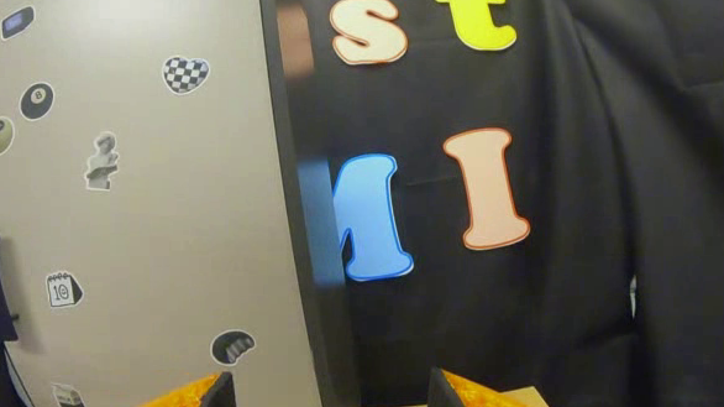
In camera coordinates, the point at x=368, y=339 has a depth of 85.5 centimeters.
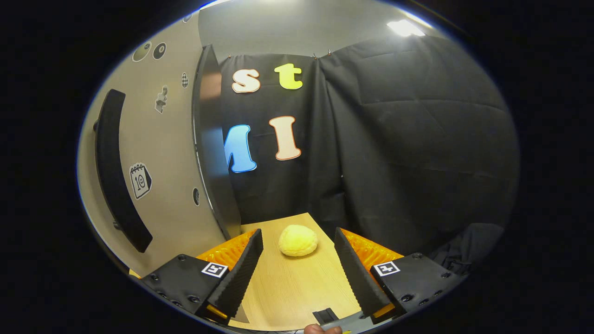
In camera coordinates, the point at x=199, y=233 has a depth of 22.4 centimeters.
